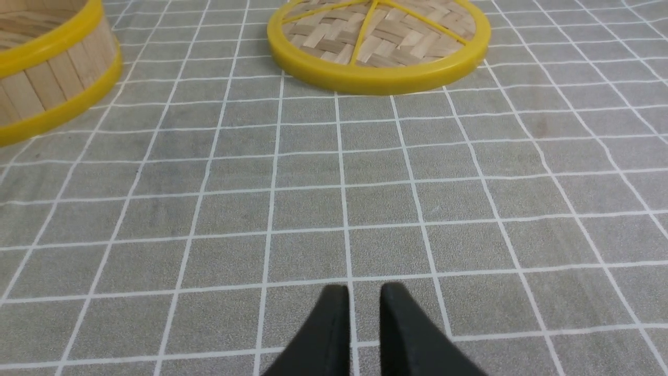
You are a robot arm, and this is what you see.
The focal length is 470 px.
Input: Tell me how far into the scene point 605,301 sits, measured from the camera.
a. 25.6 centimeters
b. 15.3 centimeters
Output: a
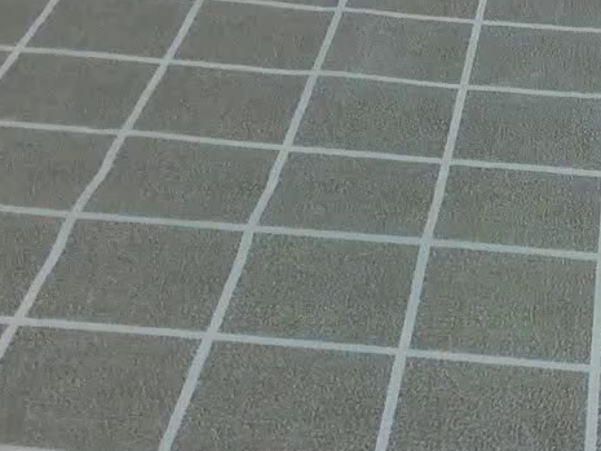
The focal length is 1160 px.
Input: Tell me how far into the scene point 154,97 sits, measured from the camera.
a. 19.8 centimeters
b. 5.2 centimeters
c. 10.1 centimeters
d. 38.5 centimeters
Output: d
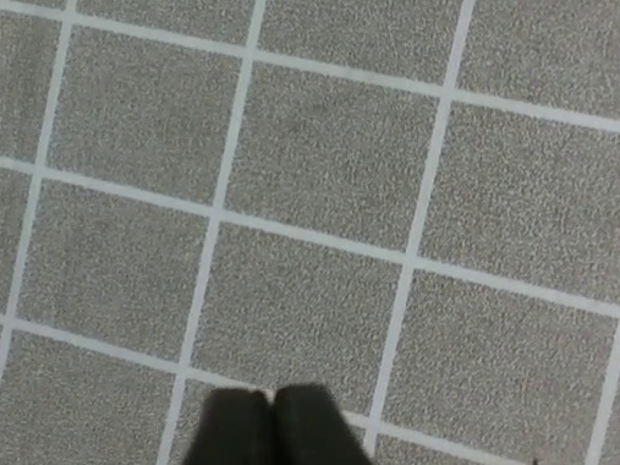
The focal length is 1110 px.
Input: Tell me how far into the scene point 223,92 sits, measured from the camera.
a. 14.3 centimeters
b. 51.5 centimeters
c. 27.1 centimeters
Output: c
